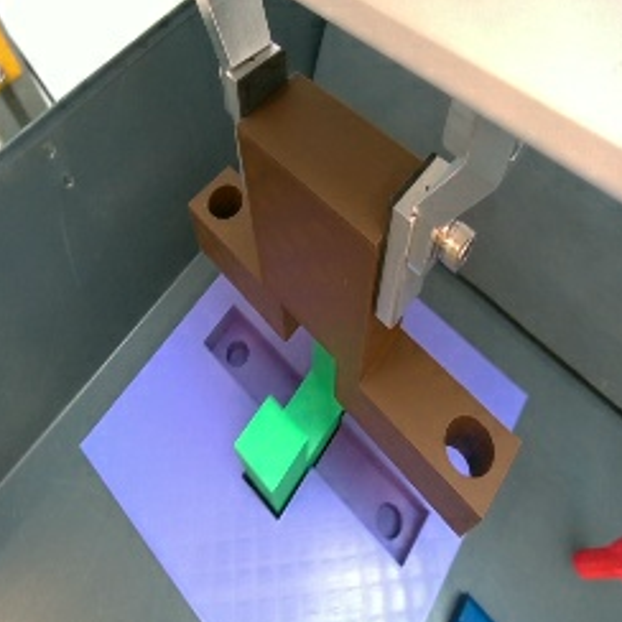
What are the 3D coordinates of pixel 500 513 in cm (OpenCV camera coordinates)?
(15.0, 12.1, 31.5)

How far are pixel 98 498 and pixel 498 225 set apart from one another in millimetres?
380

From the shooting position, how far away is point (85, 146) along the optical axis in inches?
11.24

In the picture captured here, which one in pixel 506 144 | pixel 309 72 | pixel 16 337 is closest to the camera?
pixel 506 144

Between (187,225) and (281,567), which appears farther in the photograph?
(187,225)

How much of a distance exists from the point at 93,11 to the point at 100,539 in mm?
334

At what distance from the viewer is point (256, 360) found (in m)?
0.321

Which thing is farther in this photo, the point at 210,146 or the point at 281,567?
the point at 210,146

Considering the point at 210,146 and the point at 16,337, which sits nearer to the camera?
the point at 16,337

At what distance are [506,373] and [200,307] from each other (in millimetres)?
270

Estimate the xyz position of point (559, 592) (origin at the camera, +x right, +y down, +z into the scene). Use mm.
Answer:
(185, 158, 296)

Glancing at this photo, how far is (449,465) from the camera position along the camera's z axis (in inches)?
6.20

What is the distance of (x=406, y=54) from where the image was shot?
0.246 feet

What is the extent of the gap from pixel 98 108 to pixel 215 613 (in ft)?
0.885

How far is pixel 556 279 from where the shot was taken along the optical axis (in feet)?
1.131

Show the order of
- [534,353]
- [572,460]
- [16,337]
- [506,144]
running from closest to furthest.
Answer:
[506,144]
[16,337]
[572,460]
[534,353]

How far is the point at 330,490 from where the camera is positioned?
26.7cm

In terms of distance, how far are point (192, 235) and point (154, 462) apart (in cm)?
17.7

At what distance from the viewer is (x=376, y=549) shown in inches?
10.01

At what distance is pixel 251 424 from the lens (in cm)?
22.6

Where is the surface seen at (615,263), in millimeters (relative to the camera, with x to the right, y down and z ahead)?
(247, -29, 324)

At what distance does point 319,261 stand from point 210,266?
270mm

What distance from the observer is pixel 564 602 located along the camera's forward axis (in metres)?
0.294
